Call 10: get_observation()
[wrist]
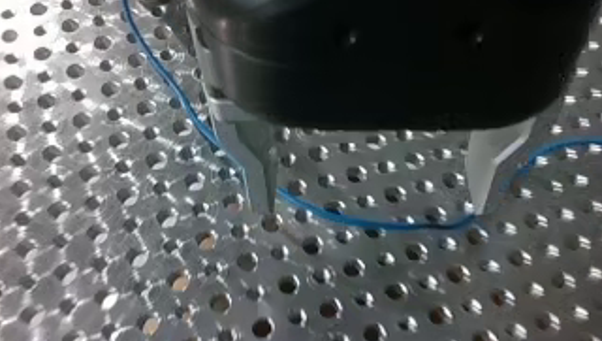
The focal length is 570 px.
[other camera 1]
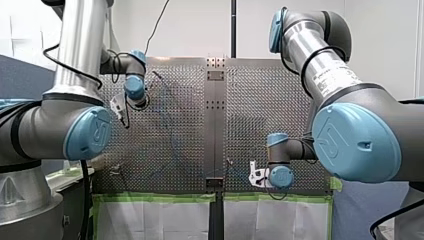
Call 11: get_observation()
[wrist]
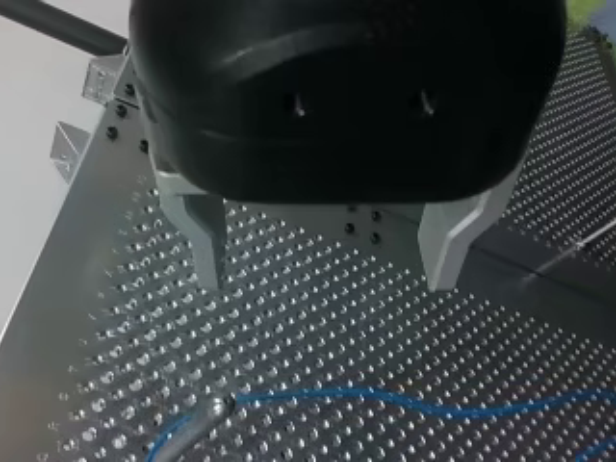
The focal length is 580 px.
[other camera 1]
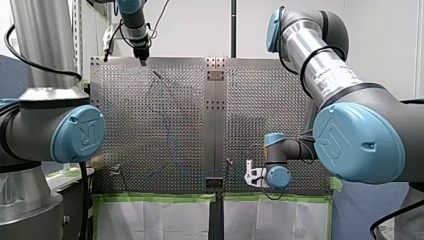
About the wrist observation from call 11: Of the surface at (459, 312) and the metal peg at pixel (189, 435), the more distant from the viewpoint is the surface at (459, 312).
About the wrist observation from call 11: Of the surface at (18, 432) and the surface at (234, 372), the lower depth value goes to the surface at (18, 432).
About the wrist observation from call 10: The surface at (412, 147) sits 26.6 cm from the camera.
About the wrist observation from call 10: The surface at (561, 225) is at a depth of 25.1 cm.
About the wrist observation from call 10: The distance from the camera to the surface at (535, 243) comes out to 24.7 cm.
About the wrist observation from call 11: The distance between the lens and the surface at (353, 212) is 60.3 cm.
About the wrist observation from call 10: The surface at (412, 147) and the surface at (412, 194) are 2.4 cm apart.
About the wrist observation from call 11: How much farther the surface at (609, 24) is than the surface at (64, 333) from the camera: 85.5 cm.
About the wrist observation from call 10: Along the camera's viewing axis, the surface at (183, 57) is 28.5 cm out.
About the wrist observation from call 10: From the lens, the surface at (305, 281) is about 23.8 cm away.
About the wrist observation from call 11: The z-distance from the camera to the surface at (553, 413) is 58.3 cm.
